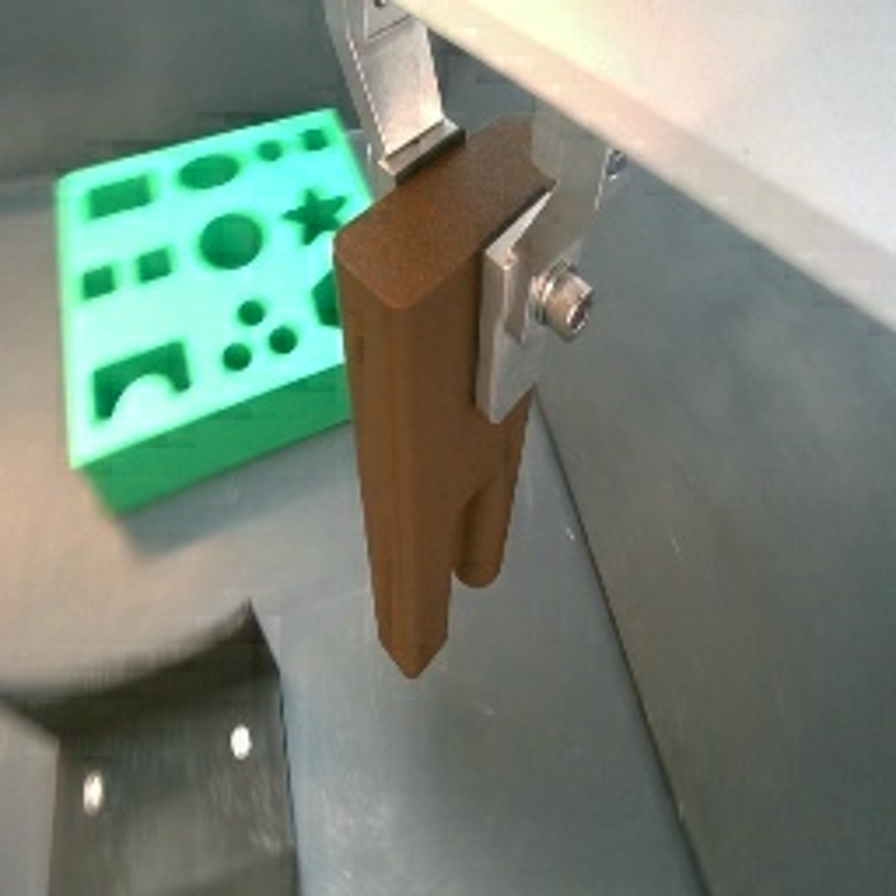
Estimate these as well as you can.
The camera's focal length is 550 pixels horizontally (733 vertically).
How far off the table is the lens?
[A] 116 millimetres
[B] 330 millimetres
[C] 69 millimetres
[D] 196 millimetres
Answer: B
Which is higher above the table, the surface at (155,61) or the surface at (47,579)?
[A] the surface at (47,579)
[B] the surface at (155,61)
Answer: B
